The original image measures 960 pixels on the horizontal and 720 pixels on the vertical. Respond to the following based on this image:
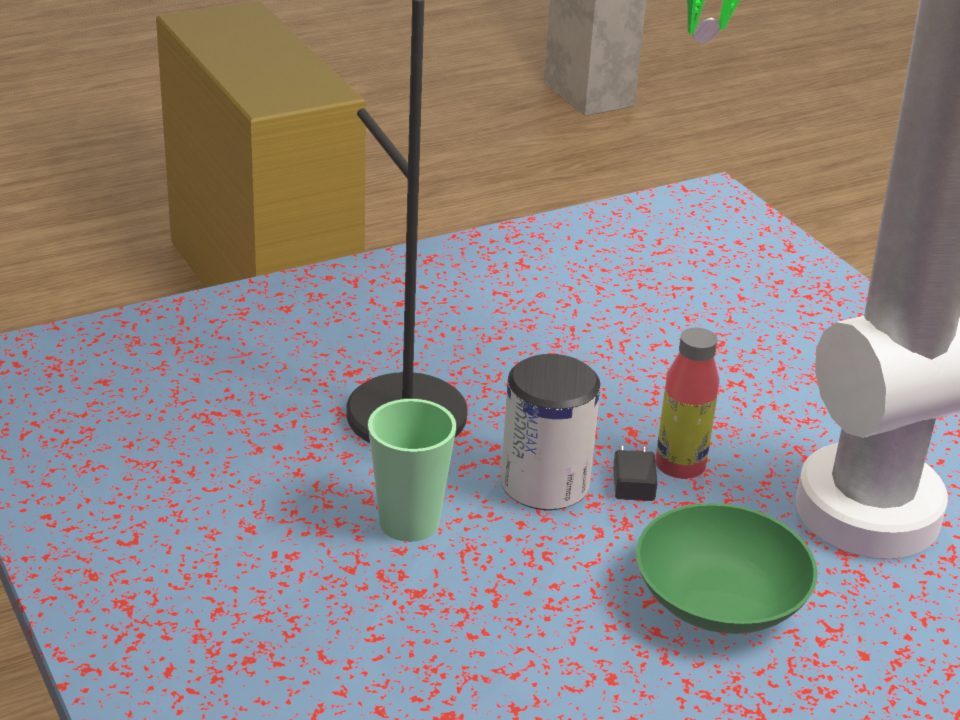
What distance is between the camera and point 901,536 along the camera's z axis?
4.215 ft

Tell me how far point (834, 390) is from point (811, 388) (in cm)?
22.9

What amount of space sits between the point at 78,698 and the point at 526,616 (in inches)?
13.00

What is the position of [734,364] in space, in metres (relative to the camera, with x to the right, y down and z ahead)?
(0.237, 0.004, 1.522)

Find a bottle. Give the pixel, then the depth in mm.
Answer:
(689,406), 1333 mm

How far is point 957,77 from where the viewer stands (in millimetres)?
1104

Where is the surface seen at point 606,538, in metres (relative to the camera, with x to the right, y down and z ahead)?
(0.101, 0.143, 1.306)

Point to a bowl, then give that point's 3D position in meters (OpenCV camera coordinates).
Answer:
[726,567], at (0.193, 0.163, 1.278)

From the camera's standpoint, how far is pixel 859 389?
1237 mm

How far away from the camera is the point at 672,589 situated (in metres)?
1.25

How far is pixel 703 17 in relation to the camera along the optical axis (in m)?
3.99

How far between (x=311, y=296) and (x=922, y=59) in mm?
677

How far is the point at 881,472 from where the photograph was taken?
1280 millimetres

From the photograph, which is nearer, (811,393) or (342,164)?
(811,393)

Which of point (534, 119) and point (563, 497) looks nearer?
point (563, 497)

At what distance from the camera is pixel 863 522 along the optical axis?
4.213 ft

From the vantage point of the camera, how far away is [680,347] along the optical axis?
1.32m

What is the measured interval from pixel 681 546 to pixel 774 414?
22.9cm

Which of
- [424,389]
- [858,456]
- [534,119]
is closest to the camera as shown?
[858,456]
